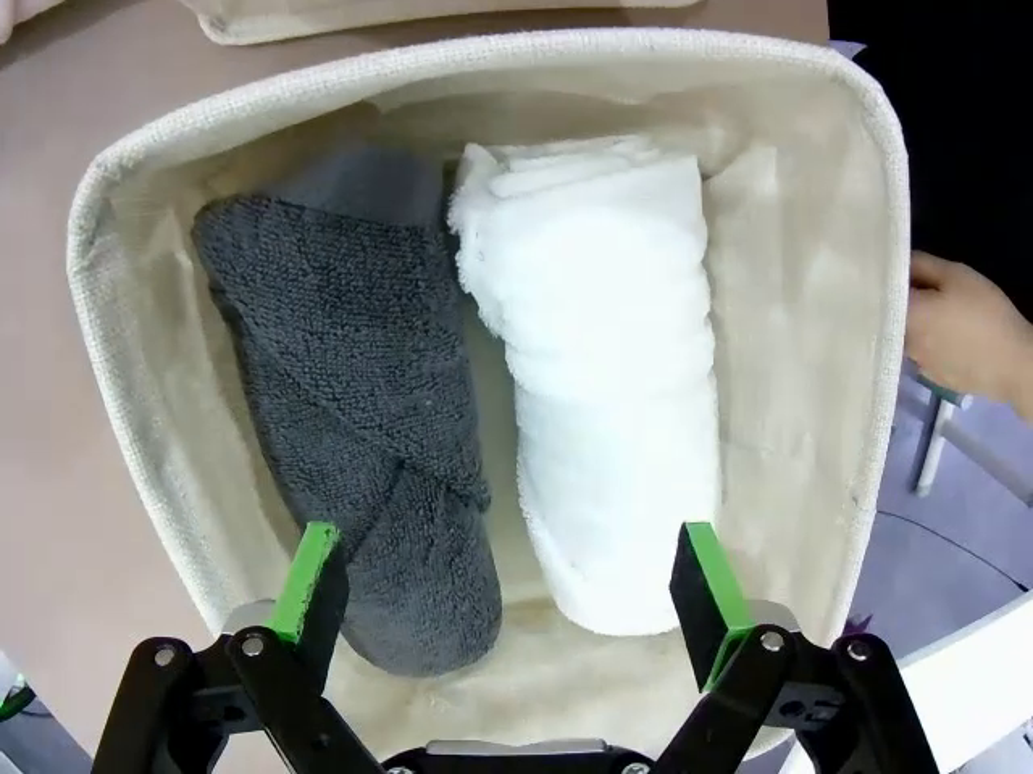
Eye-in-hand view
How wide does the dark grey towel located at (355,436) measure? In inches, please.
I'd put it at 2.9 inches.

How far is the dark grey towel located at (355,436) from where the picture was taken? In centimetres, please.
Roughly 17.9 centimetres from the viewpoint.

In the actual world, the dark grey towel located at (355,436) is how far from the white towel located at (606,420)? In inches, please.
3.3 inches or so.

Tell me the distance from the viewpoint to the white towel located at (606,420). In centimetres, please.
20.0 centimetres from the camera.

